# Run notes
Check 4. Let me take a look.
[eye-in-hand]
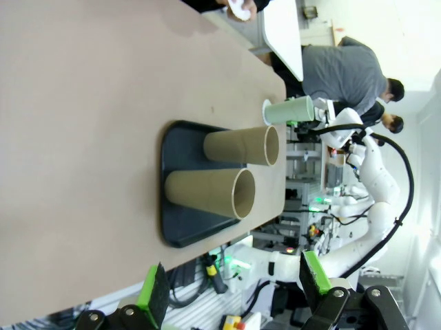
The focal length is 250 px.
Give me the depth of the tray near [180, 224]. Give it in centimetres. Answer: About 51.7 centimeters from the camera.
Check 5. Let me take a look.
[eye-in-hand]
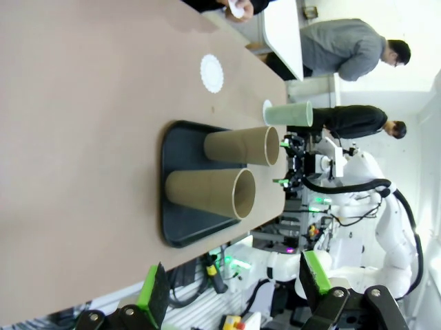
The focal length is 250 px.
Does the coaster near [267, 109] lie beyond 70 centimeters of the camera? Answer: Yes
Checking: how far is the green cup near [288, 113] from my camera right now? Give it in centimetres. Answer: 81.4 centimeters or so.
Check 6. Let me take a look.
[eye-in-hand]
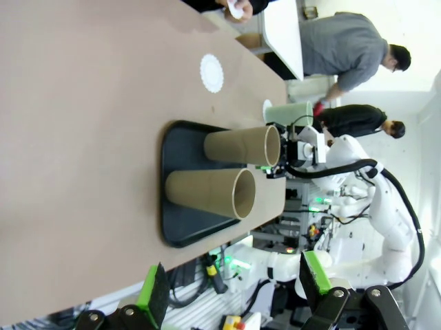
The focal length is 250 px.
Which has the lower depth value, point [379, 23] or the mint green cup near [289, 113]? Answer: The mint green cup near [289, 113] is closer.
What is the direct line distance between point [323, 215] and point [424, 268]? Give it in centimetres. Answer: approx 240.8 centimeters
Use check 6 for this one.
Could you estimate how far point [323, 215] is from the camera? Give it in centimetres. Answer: Maybe 230.7 centimeters.
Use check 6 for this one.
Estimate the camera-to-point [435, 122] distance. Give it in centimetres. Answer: 266.9 centimeters from the camera.
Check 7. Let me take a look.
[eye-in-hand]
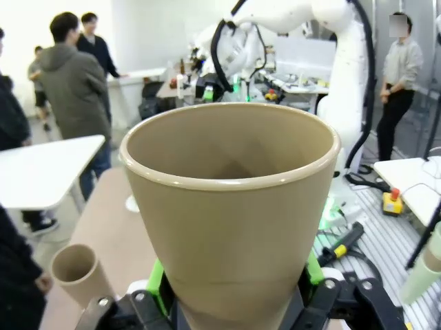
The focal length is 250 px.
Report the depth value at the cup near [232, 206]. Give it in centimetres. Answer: Estimated at 6.1 centimeters.
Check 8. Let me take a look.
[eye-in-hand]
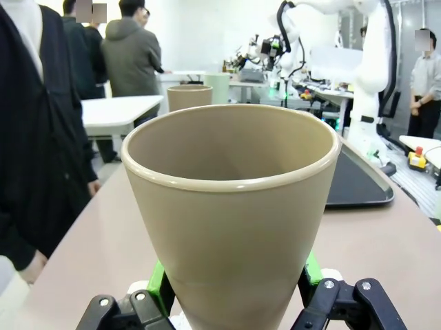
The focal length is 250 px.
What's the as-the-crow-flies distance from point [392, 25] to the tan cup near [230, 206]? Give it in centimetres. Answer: Best guess: 98.4 centimeters.
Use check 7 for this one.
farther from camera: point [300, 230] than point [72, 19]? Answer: No
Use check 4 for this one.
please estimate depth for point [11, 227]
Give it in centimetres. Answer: Point [11, 227] sits about 23.3 centimeters away.
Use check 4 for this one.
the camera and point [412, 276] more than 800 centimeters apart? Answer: No
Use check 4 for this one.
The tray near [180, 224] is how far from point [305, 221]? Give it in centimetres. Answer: I'd say 183.9 centimeters.
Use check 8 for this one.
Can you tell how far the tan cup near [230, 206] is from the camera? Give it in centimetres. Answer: Around 6.3 centimeters.
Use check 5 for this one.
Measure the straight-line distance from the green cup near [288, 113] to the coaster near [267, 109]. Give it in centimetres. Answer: Close to 8.5 centimeters.
